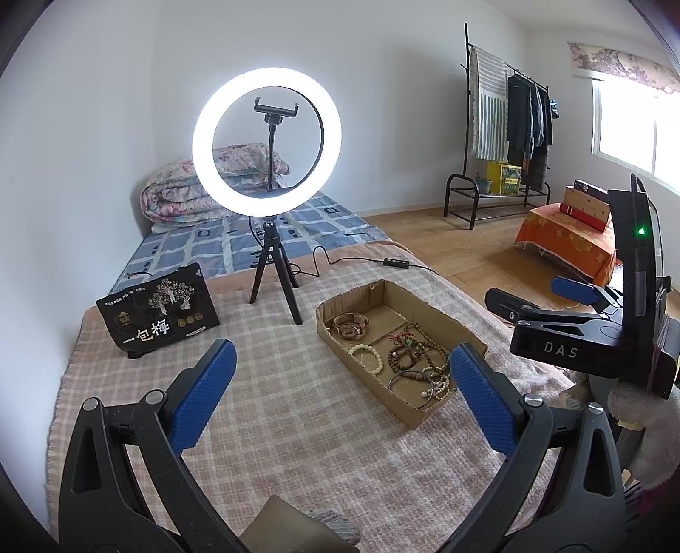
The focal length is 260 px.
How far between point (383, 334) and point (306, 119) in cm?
156.7

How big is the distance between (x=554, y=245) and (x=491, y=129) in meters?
1.051

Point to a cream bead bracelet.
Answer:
(367, 356)

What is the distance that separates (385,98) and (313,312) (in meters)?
1.770

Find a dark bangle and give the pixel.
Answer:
(408, 380)

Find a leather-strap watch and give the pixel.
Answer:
(349, 326)

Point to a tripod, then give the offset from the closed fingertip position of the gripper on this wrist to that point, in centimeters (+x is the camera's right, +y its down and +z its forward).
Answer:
(270, 232), offset (-13.1, -10.2, 34.5)

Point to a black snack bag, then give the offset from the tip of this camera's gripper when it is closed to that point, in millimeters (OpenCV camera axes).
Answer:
[159,310], offset (-346, 44, 281)

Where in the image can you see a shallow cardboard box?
(441,312)

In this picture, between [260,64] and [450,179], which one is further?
[450,179]

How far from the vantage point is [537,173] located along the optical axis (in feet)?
6.130

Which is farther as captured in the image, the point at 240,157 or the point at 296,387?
the point at 240,157

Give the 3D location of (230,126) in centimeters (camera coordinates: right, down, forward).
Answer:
(-67.7, -87.7, 134.3)

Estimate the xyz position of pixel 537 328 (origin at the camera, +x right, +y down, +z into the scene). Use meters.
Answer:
(0.104, 0.031, 0.107)

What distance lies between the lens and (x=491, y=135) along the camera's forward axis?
5.393 feet

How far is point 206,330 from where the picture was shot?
1.574 feet

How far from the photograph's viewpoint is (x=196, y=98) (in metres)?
1.168

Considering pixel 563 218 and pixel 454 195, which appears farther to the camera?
pixel 454 195

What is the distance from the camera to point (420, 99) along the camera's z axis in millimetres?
1714

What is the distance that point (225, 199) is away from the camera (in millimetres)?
382

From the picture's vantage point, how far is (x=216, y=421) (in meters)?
0.308

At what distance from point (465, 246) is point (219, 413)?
1.620 metres

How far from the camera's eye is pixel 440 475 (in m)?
0.236
